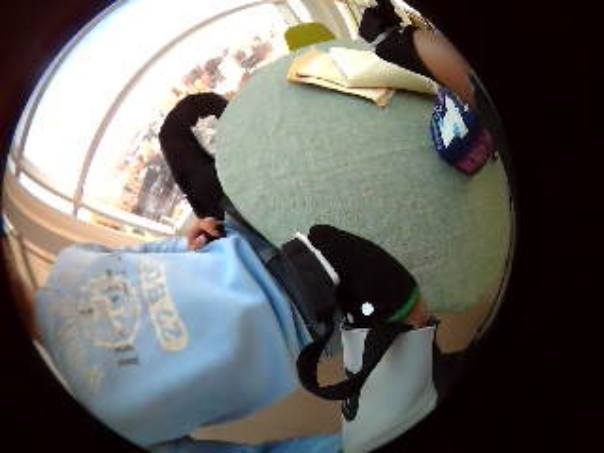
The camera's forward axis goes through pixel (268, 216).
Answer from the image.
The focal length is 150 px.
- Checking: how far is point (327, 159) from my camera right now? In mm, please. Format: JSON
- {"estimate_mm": 170}
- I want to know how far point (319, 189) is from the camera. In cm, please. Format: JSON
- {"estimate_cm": 16.3}
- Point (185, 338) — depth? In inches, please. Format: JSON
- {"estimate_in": 4.6}
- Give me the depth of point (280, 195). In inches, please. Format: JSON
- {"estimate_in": 7.4}
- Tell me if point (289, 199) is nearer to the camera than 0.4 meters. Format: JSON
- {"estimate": true}
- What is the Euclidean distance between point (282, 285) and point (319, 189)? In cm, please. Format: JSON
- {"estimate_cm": 13.4}
